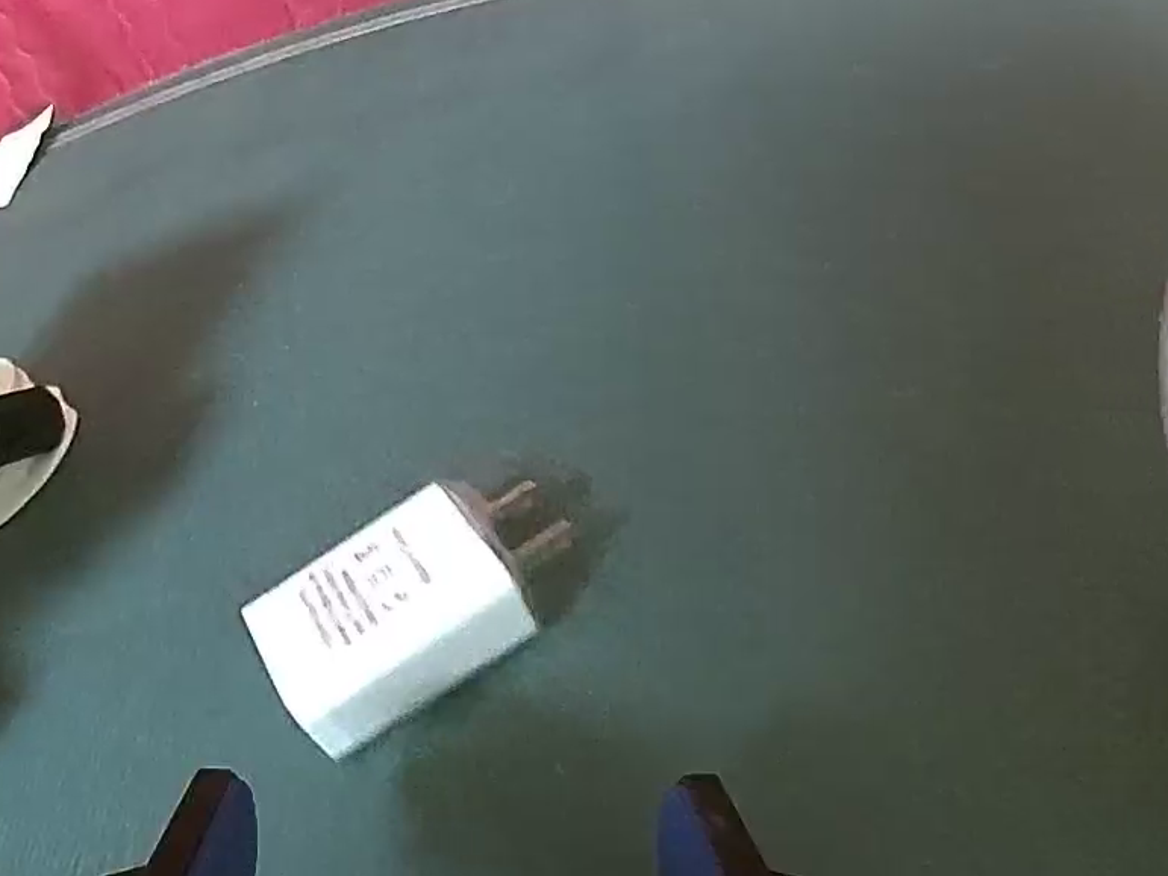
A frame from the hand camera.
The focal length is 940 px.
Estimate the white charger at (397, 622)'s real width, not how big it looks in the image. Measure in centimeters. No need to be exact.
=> 3 centimeters
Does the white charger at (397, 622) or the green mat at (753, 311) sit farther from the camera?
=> the green mat
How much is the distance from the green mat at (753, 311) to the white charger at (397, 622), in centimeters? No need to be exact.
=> 12 centimeters
